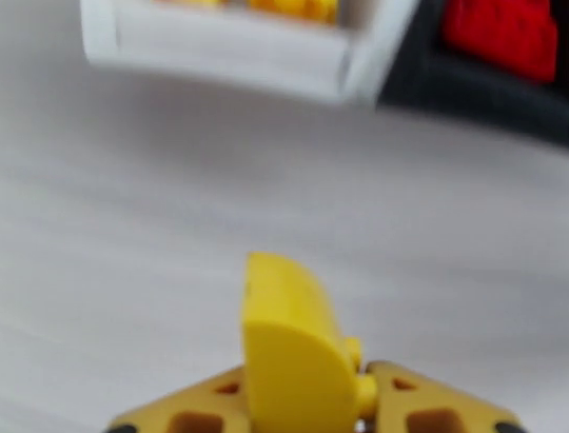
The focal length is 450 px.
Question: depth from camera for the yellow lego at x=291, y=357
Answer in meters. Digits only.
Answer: 0.065

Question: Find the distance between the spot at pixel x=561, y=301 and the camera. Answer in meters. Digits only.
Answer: 0.223

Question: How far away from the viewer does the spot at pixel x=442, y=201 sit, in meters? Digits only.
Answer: 0.209

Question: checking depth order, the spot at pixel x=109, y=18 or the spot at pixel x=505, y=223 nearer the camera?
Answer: spot at pixel x=109, y=18

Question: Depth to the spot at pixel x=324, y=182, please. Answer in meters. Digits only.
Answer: 0.201

